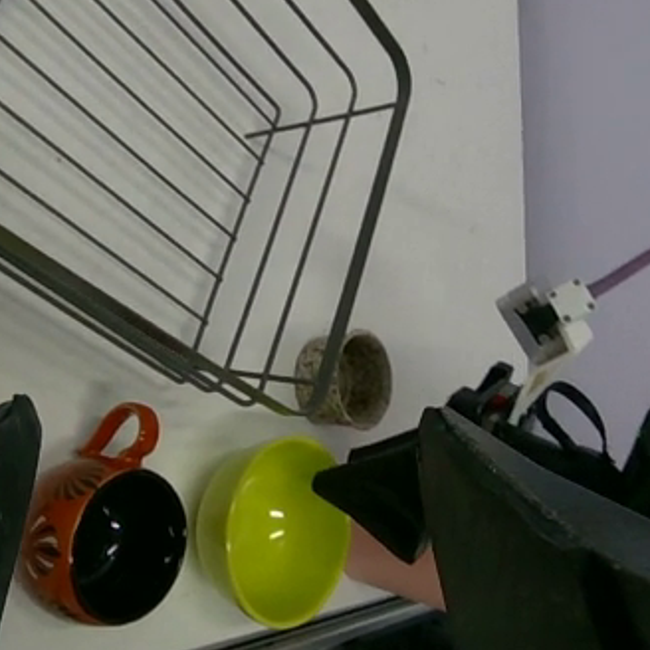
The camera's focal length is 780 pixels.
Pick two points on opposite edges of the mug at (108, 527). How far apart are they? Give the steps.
Actual span ~ 10.5 cm
Edges: (83, 620), (143, 405)
Apparent span = sqrt((143 - 83)**2 + (620 - 405)**2) = 223 px
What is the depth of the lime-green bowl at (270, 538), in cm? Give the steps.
Actual span ~ 10.9 cm
Edges: (253, 450), (294, 625)
Apparent span = sqrt((294 - 253)**2 + (625 - 450)**2) = 180 px
Distance from the camera = focal length * actual span / apparent span = 780 * 10.9 / 180 = 47.2 cm
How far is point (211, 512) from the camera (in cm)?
44.9
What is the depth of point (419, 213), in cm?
70.3
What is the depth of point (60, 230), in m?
0.423
